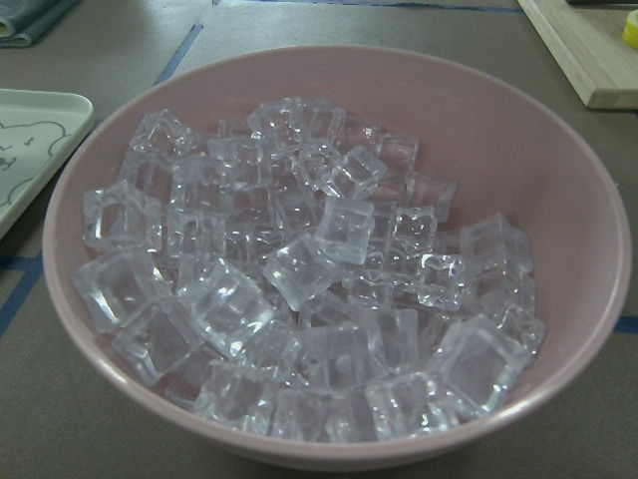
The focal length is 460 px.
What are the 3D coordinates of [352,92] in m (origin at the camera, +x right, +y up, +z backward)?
(0.017, 0.080, -0.246)

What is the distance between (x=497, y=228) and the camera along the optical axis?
0.204m

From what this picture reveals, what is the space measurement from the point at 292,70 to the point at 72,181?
0.405ft

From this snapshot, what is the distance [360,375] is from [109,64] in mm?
399

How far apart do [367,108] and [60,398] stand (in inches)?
8.17

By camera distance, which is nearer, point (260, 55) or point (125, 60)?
point (260, 55)

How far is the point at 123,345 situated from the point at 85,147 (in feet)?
0.279

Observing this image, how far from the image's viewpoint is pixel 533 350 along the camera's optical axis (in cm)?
16.2

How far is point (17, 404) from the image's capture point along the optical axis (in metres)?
0.212

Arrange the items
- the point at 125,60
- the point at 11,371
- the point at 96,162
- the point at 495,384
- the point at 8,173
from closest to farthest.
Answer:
the point at 495,384 < the point at 96,162 < the point at 11,371 < the point at 8,173 < the point at 125,60

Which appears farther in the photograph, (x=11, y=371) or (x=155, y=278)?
(x=11, y=371)

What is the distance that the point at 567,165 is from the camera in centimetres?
19.3

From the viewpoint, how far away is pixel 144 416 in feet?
0.683

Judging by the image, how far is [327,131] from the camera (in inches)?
9.38

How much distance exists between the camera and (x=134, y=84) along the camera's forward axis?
0.403m

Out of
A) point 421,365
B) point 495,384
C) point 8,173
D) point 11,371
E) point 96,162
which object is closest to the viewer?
point 495,384

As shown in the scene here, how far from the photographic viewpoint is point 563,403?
0.692 feet

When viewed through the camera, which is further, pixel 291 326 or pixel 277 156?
pixel 277 156

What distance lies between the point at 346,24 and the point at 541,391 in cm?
44.9

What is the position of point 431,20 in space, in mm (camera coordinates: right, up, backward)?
(117, 232, -486)

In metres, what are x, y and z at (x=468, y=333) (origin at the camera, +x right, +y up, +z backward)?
(0.047, -0.029, -0.148)

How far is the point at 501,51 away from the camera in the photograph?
439mm

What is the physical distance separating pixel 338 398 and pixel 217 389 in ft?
0.120
